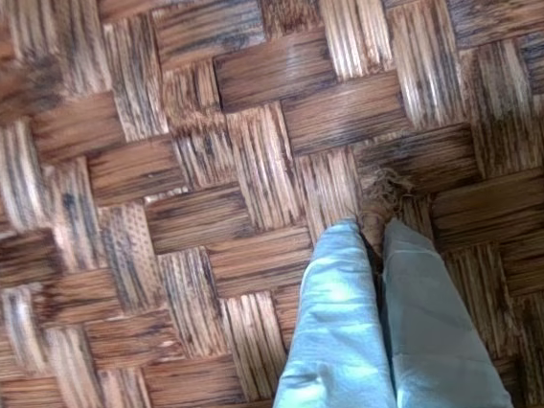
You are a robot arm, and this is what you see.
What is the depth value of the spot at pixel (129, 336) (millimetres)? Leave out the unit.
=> 162
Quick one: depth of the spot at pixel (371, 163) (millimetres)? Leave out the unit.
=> 150
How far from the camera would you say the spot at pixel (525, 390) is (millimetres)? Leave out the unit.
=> 145
